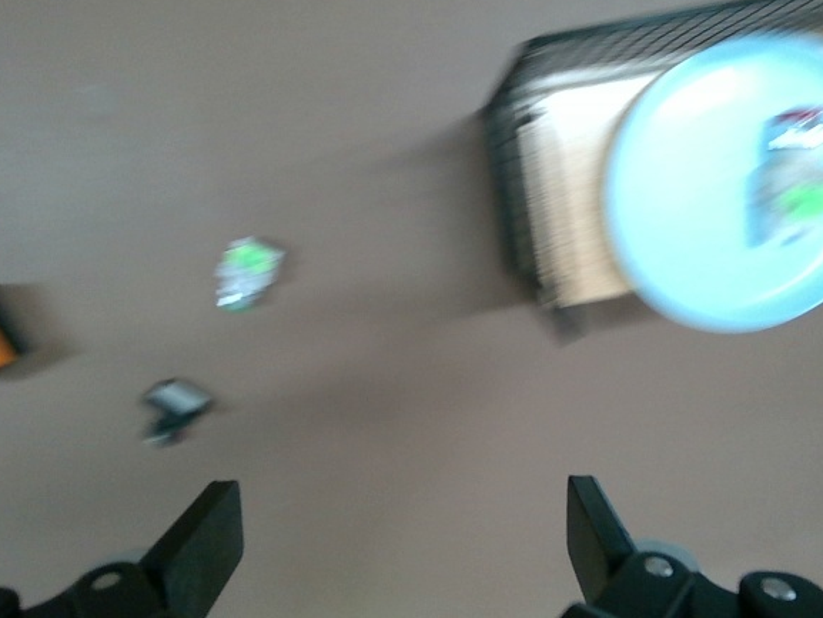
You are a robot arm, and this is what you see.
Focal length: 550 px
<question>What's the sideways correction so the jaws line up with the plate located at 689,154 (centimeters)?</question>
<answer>right 17.2cm</answer>
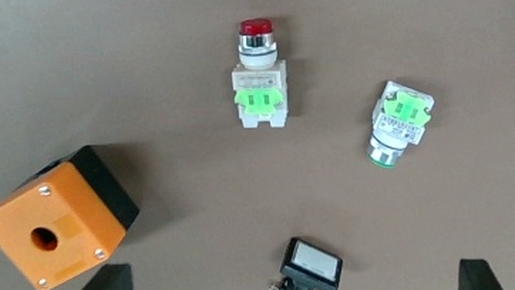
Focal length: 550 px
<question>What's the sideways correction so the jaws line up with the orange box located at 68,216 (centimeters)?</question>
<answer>left 18.9cm</answer>
